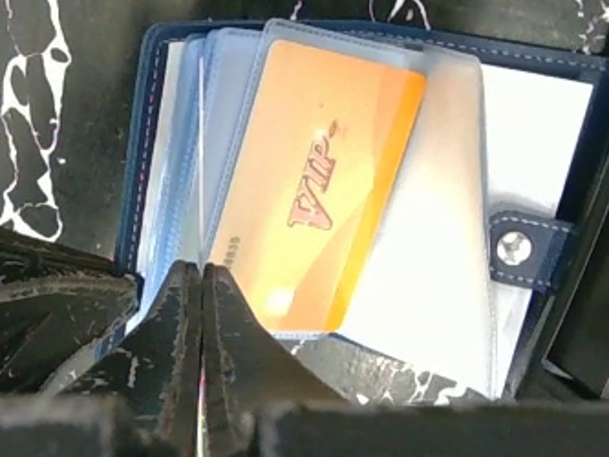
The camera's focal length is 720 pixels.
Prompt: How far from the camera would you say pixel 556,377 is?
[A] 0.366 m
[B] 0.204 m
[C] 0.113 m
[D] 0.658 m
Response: [B]

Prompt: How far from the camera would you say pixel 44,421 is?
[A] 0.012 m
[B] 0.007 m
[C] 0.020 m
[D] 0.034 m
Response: [D]

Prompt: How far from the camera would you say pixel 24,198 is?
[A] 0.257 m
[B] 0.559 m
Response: [A]

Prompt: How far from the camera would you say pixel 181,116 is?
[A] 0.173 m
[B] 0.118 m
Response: [A]

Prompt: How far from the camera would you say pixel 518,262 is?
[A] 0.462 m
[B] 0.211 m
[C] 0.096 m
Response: [B]

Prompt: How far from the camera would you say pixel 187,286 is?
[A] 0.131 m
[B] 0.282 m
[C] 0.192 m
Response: [A]

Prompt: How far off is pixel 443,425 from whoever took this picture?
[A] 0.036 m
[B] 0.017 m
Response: [A]

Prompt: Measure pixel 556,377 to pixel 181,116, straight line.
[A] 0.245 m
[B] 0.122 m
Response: [B]

